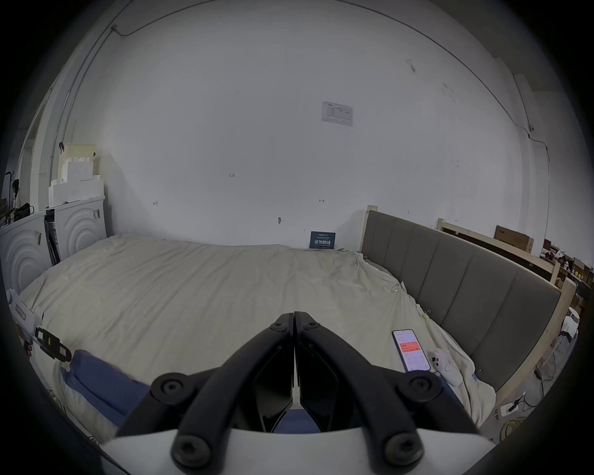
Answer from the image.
How much farther from the viewer is the spot at pixel (311, 159) than the spot at pixel (220, 293)? Give it in cm.
49 cm

Which one is closer to the lens, the spot at pixel (450, 237) or the spot at pixel (173, 211), in this image?
The spot at pixel (450, 237)

So how far away from us is the spot at pixel (359, 139) in this picture? Give it in cm.
105 cm

